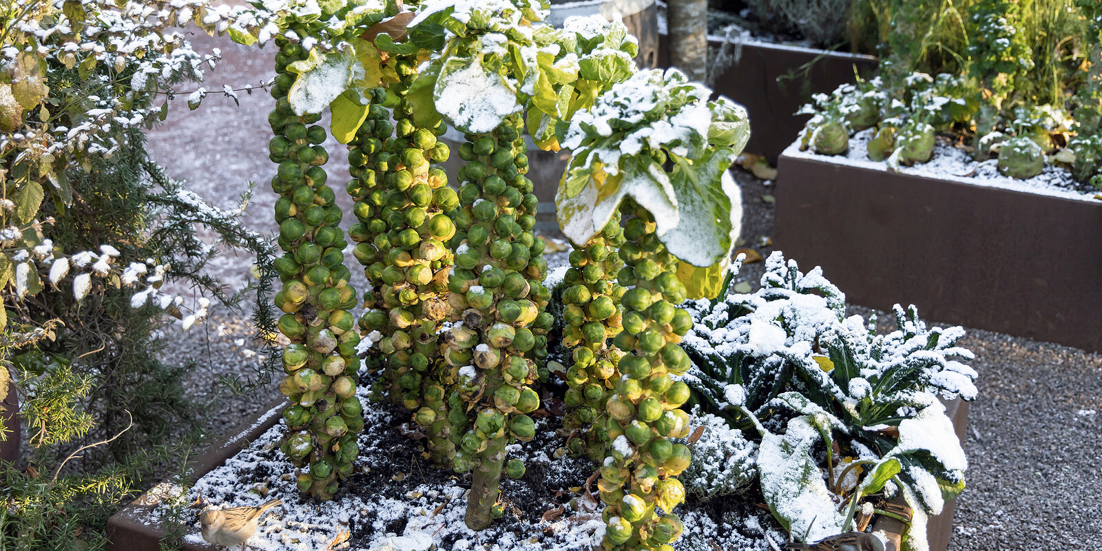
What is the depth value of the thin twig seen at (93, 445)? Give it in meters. 1.76 meters
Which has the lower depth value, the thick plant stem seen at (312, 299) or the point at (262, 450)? the thick plant stem seen at (312, 299)
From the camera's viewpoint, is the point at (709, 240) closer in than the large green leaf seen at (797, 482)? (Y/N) Y
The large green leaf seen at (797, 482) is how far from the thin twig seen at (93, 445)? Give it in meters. 1.01 meters
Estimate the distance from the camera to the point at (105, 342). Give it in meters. 2.00 meters
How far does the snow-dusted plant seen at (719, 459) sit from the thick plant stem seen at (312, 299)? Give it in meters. 0.64 meters
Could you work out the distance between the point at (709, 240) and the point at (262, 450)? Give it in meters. 0.87 meters
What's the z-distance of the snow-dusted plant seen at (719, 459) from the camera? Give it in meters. 1.80 meters
